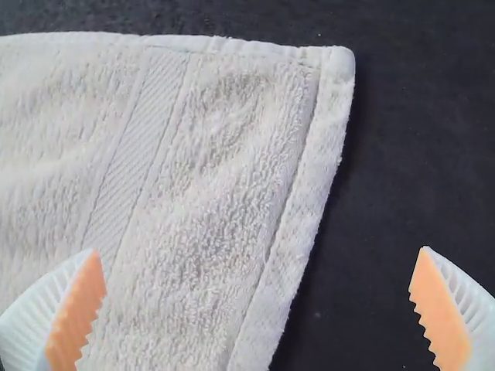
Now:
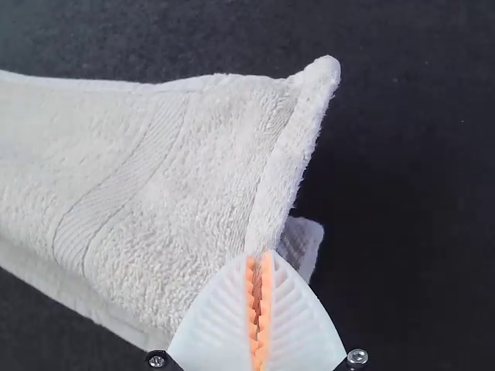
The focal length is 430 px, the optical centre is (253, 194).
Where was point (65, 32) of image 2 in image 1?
out of view
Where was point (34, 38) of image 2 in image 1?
out of view
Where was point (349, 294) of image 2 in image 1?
out of view
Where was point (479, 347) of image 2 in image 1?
out of view
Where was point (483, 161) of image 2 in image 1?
out of view
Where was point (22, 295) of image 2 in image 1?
out of view
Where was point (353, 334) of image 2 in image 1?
out of view
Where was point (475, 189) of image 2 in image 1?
out of view
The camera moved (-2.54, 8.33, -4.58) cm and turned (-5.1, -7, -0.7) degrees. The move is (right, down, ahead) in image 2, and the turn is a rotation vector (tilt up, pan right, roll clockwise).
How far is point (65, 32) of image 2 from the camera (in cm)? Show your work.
Same point in image 1: out of view, so can't triangulate
Depth: about 27.0 cm
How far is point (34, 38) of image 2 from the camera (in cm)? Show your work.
Same point in image 1: out of view, so can't triangulate
Depth: about 28.2 cm
